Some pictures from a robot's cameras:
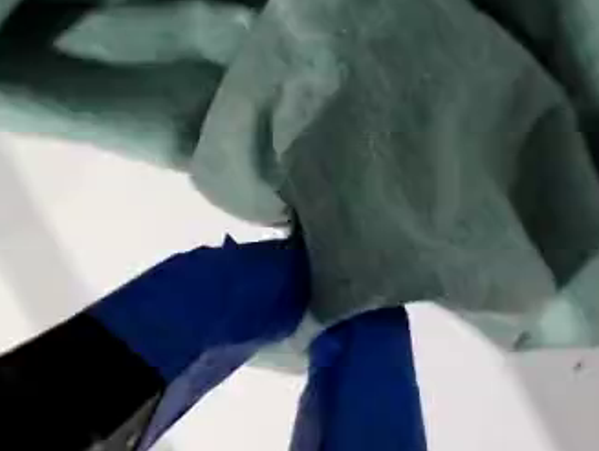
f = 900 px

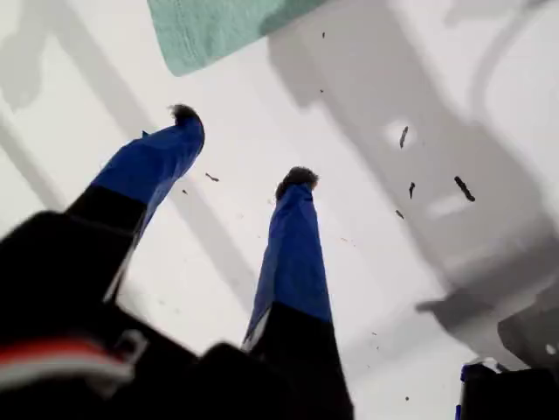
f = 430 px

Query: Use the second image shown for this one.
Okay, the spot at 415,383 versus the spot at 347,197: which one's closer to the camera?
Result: the spot at 347,197
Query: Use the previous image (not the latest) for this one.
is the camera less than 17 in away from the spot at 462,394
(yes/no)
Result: yes
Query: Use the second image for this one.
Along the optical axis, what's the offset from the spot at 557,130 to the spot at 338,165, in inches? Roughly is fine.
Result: approx. 2 in
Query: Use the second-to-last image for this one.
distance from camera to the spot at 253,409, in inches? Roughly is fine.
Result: approx. 10 in
